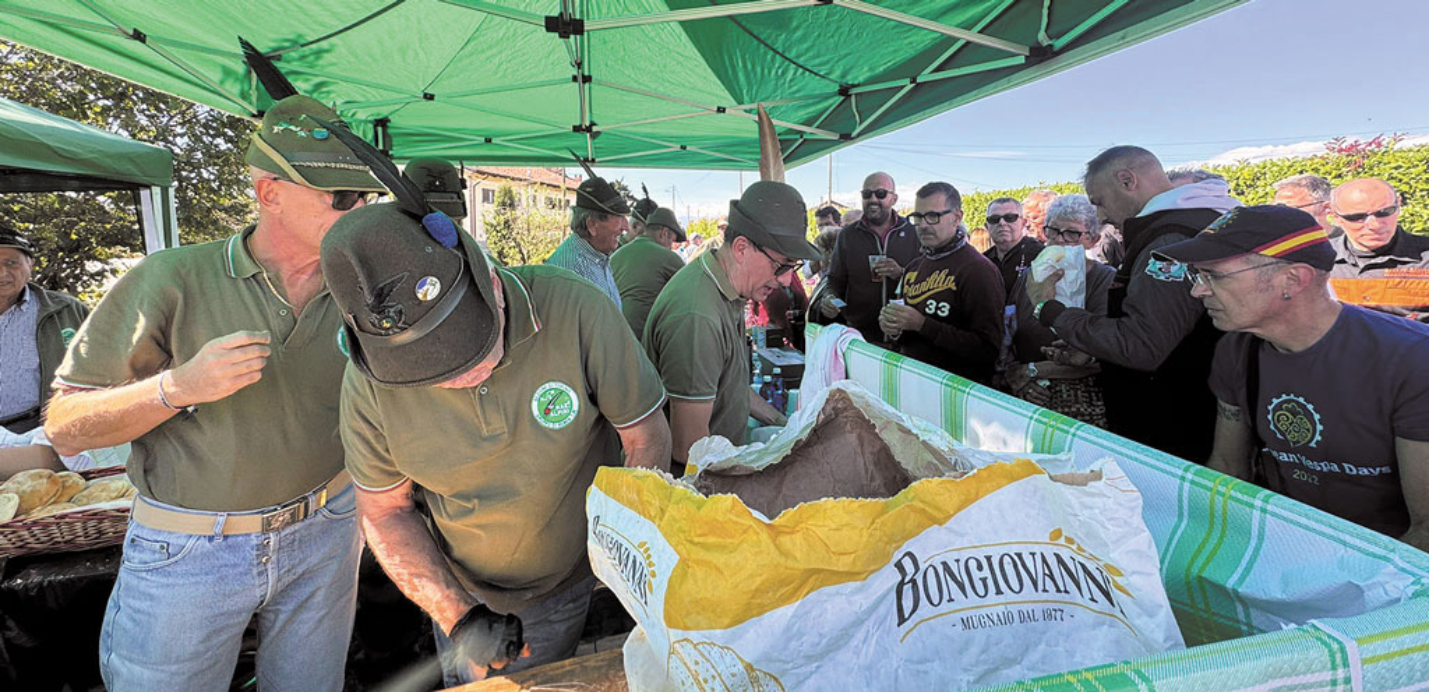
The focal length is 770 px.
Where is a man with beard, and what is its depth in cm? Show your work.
Location: (1147, 306)
Edge pixels: (1133, 147), (1156, 447)
Apparent size = √((1156 − 1133)² + (447 − 147)²) = 301 px
Actual size ≈ 70.9 cm
Depth = focal length × actual size ÷ apparent size = 770 × 70.9 ÷ 301 = 181.4 cm
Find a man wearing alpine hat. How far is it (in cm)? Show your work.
Location: (484, 429)
Edge pixels: (408, 193), (532, 666)
Apparent size = √((532 − 408)² + (666 − 193)²) = 489 px
Actual size ≈ 77.0 cm
Depth = focal length × actual size ÷ apparent size = 770 × 77.0 ÷ 489 = 121.2 cm
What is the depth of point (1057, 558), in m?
0.739
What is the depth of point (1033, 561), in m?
0.735
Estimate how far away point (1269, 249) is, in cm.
134.4
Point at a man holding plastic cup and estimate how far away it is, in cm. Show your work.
Location: (946, 293)
Edge pixels: (935, 183), (955, 373)
Apparent size = √((955 − 935)² + (373 − 183)²) = 191 px
Actual size ≈ 65.9 cm
Depth = focal length × actual size ÷ apparent size = 770 × 65.9 ÷ 191 = 265.7 cm
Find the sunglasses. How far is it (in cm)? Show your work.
Location: (339, 196)
Edge pixels: (270, 179), (369, 202)
Apparent size = √((369 − 270)² + (202 − 179)²) = 102 px
Actual size ≈ 17.4 cm
Depth = focal length × actual size ÷ apparent size = 770 × 17.4 ÷ 102 = 131.4 cm
